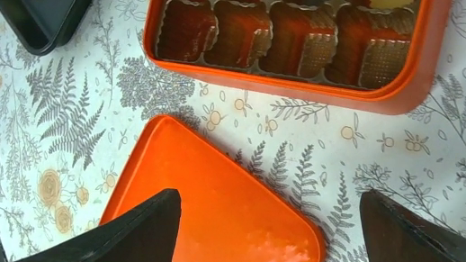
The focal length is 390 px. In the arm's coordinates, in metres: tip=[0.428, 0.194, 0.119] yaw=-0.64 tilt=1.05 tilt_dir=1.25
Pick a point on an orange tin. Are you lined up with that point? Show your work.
Orange tin: at (298, 14)
Where the gripper would land, going straight down: (357, 193)
Gap right in the image ≈ -0.024 m
Gap up in the image ≈ 0.111 m
Image right, in the arm's axes = (cos(yaw), sin(yaw)) = (cos(-0.64), sin(-0.64)) = (0.802, -0.597)
Image up, in the arm's axes = (-sin(yaw), cos(yaw)) = (0.597, 0.802)
Move = gap right × image right + gap up × image up = -0.024 × (0.802, -0.597) + 0.111 × (0.597, 0.802) = (0.047, 0.103) m
Goal = tip + move = (0.428, 0.194) + (0.047, 0.103) = (0.475, 0.297) m
Distance to move = √(0.047² + 0.103²) = 0.113 m
Lined up (within 0.02 m)? 0.113 ≥ 0.02, so no
